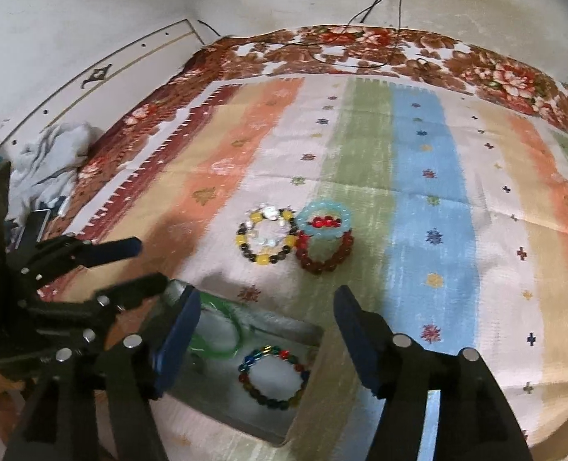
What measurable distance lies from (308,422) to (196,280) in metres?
0.194

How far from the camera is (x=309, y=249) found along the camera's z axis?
0.285 m

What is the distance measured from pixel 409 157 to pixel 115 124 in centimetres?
83.7

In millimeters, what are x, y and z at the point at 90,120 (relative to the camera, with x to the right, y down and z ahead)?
(-646, -374, 610)

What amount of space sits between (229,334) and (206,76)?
0.841m

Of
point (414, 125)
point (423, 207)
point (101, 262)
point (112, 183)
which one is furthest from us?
point (112, 183)

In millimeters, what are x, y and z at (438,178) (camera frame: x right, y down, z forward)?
(228, -76, 319)

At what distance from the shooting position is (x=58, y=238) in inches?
6.06

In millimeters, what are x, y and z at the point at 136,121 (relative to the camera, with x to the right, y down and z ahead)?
(-438, -331, 619)

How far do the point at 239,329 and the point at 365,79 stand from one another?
2.064 ft

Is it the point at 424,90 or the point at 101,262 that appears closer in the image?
the point at 101,262

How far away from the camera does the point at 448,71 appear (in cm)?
55.2

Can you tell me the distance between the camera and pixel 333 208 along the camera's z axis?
1.034ft

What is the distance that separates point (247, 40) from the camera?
84.9 centimetres

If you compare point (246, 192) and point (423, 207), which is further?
point (246, 192)

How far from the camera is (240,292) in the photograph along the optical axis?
0.263 metres

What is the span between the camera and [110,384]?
4.9 centimetres

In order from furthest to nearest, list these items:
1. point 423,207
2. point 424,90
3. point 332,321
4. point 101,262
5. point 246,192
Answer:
point 424,90, point 246,192, point 423,207, point 332,321, point 101,262

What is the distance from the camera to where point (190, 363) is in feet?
0.712

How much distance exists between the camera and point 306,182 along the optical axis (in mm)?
353

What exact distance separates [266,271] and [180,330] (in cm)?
19.6

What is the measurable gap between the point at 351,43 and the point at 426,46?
0.915 feet
